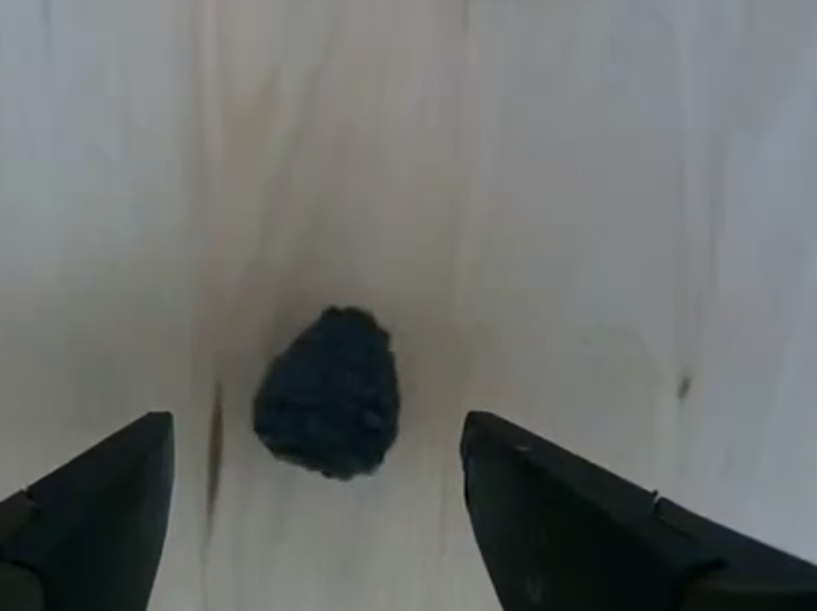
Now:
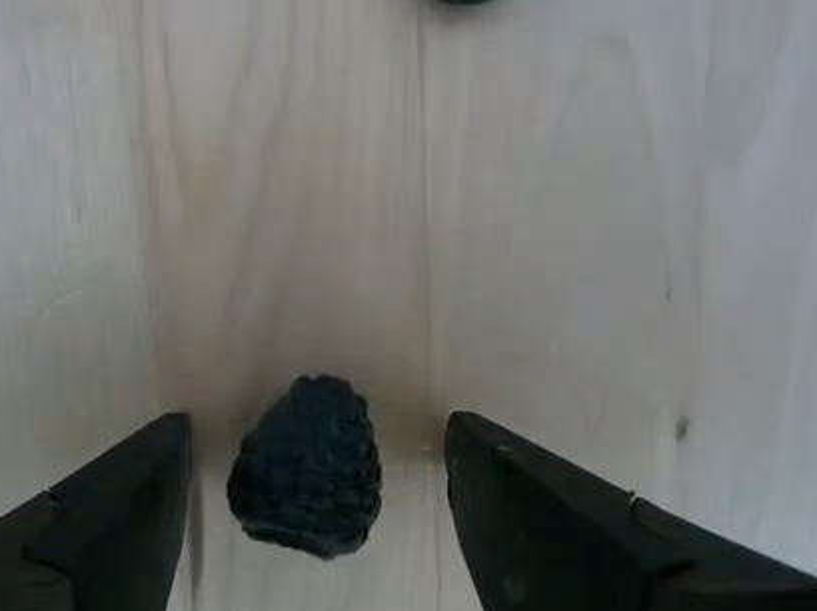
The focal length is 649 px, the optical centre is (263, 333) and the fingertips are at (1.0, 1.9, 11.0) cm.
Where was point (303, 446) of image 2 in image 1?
[326, 373]
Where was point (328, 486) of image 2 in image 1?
[350, 406]
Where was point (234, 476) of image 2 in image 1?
[260, 395]
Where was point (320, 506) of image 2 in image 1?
[342, 423]
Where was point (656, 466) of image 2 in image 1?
[658, 420]
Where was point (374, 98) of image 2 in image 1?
[417, 48]
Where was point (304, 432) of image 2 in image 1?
[328, 360]
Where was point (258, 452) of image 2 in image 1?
[283, 376]
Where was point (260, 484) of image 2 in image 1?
[283, 405]
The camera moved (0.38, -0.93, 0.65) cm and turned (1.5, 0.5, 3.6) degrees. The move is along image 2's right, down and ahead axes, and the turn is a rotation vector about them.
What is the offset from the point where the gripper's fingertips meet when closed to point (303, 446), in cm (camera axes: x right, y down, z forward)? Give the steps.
In image 1: (326, 373)
Lens distortion: small
Without the rotation = (326, 373) rotated by (-1.5, -0.5, -3.6) degrees = (323, 386)
Shift in y = 386 − 446 = -60 px
Pixels from centre = 386 − 333 = 53 px
Depth = (focal length × move down − pixels from centre × move ahead) / shift = (649 × (-0.93) − 53 × 0.65) / (-60) = (-603.57 − 34.45) / (-60) = -638.02 / (-60) = 10.6 cm
Right of the camera = (x − centre x) × depth / focal length = (303 − 263) × 10.6 / 649 = 0.7 cm
Down from the camera = (y − centre y) × depth / focal length = (446 − 333) × 10.6 / 649 = 1.8 cm
Offset = (right, down, depth) − fingertips = (0.7, 1.8, 10.6) − (1.0, 1.9, 11.0) = (-0.3, -0.1, -0.4) cm
Between the fingers? yes
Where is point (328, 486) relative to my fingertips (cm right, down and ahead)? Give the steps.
In image 1: (350, 406)
Lens distortion: small
Without the rotation = (350, 406) rotated by (-1.5, -0.5, -3.6) degrees = (349, 418)
Shift in y = 418 − 486 = -68 px
Pixels from centre = 418 − 333 = 85 px
Depth = (focal length × move down − pixels from centre × move ahead) / shift = (649 × (-0.93) − 85 × 0.65) / (-68) = (-603.57 − 55.25) / (-68) = -658.82 / (-68) = 9.7 cm
Right of the camera = (x − centre x) × depth / focal length = (328 − 263) × 9.7 / 649 = 1.0 cm
Down from the camera = (y − centre y) × depth / focal length = (486 − 333) × 9.7 / 649 = 2.3 cm
Offset = (right, down, depth) − fingertips = (1.0, 2.3, 9.7) − (1.0, 1.9, 11.0) = (0.0, 0.4, -1.3) cm
Between the fingers? yes
